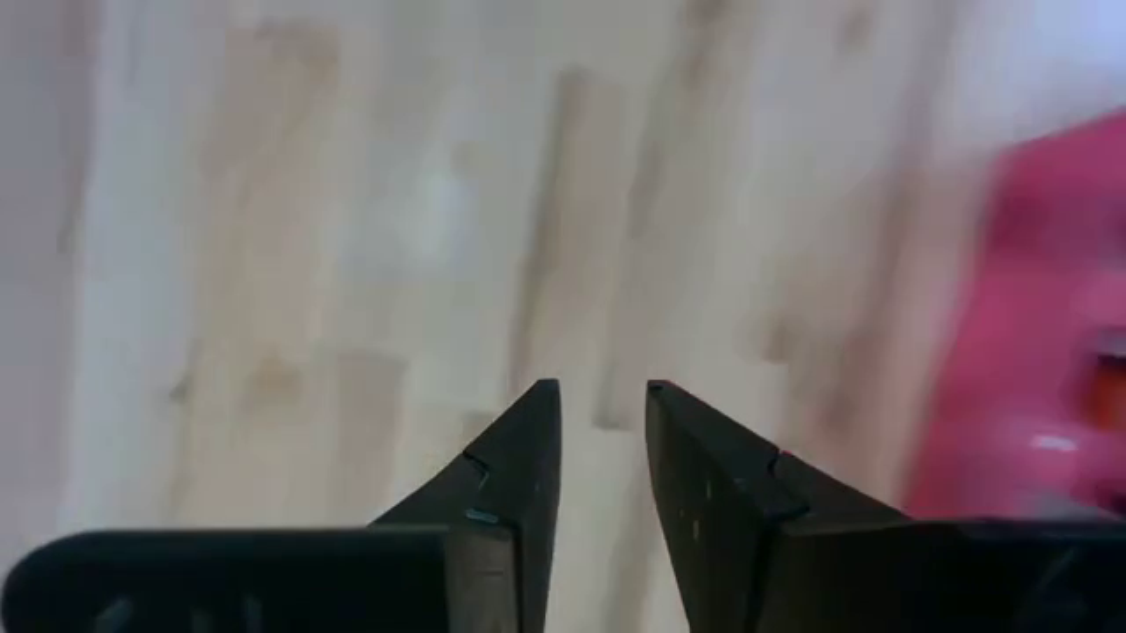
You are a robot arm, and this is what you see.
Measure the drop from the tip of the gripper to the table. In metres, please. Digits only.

0.149

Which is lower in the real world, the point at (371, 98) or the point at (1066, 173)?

point at (371, 98)

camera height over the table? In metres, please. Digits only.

0.253

